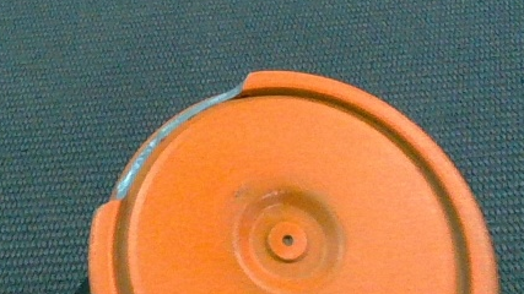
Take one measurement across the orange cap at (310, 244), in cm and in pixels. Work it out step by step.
Real size: about 5.2 cm
Edge pixels: (91, 244), (490, 244)
Size in pixels = 490 - 91 = 399 px
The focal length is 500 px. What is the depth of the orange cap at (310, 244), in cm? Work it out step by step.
Depth = focal length * real size / size in pixels = 500 * 5.2 / 399 = 6.5 cm
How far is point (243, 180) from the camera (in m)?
0.07
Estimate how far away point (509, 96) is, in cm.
15.8
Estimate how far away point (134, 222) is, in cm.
6.6
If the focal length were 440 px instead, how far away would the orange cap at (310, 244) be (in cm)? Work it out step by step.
Depth = focal length * real size / size in pixels = 440 * 5.2 / 399 = 5.7 cm
